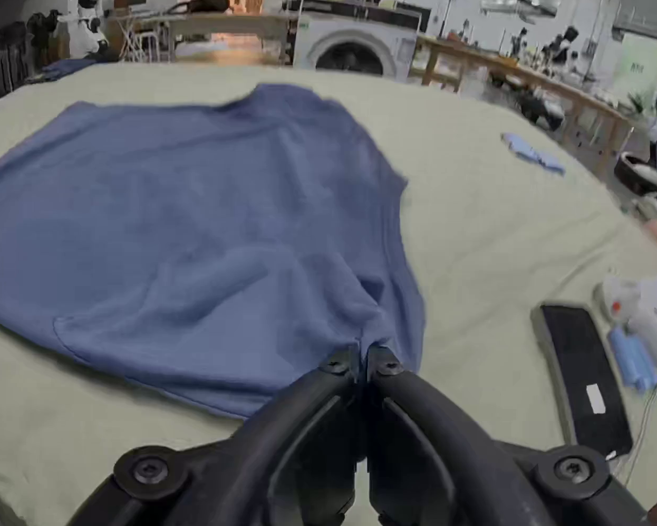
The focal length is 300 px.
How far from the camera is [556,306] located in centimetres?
23.4

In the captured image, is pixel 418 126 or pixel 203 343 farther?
pixel 418 126

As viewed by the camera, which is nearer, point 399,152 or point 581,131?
point 399,152

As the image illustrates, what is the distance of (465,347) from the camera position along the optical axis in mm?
207

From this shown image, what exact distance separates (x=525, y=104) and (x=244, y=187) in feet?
14.274

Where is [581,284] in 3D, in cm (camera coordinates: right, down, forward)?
(28.8, 3.6, 26.3)

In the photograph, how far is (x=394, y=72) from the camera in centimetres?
124.8

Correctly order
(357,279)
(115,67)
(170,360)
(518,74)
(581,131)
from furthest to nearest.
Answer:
(581,131)
(518,74)
(115,67)
(357,279)
(170,360)

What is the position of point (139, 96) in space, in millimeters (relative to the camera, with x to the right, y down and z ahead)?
(-436, -349, 517)

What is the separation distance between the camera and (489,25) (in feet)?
16.489

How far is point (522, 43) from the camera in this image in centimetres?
407.2

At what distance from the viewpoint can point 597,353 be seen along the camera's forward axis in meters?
0.195

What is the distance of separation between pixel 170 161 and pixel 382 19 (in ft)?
4.271

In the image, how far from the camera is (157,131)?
38.0 cm

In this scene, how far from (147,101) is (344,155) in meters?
0.460

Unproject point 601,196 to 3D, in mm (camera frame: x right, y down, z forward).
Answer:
(606, -125, 465)

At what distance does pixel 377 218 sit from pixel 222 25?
1614mm

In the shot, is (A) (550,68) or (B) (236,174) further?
(A) (550,68)

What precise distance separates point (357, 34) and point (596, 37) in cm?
634.6

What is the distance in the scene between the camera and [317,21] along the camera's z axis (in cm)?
108.7

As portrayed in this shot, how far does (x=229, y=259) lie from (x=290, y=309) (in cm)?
6.9

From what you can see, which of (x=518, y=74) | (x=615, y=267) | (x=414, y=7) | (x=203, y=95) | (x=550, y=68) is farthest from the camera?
(x=414, y=7)

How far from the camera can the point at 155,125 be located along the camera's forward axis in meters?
0.392
